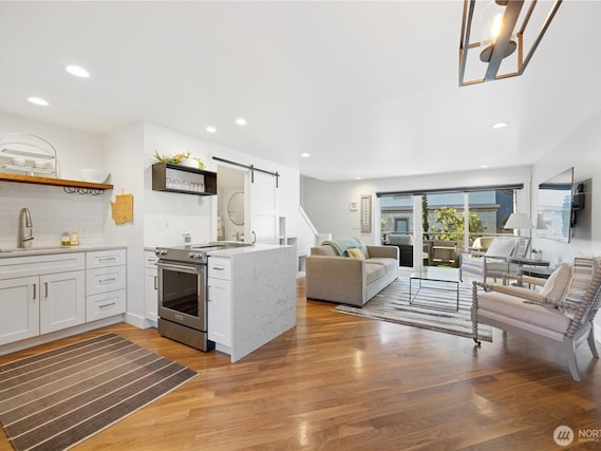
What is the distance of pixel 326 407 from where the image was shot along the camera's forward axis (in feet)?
5.68

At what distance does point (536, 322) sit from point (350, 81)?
2465 millimetres

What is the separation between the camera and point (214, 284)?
2414 millimetres

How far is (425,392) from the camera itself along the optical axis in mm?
1844

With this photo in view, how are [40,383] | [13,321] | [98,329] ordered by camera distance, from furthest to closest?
1. [98,329]
2. [13,321]
3. [40,383]

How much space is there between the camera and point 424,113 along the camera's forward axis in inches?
109

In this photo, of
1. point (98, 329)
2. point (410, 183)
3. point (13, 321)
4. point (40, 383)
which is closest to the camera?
point (40, 383)

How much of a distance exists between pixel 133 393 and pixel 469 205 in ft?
21.4

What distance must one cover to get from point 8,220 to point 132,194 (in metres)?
1.16

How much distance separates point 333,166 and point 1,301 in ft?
15.6

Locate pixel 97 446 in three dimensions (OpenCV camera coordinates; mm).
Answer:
(-1073, 1175, 1491)

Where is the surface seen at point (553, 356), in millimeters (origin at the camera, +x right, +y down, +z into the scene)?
(2248, 1158, 2278)

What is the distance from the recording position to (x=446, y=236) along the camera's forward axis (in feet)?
20.3

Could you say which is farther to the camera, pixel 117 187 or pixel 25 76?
pixel 117 187

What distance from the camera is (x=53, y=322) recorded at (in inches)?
107

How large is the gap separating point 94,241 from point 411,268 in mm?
6109

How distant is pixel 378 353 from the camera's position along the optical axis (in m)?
2.43

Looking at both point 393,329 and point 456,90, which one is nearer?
point 456,90

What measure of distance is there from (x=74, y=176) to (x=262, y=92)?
2653mm

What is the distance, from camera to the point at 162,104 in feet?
8.86

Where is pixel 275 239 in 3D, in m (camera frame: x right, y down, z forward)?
(-0.46, 0.26, 5.12)

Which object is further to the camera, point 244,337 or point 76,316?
point 76,316

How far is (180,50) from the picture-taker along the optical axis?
1.87m
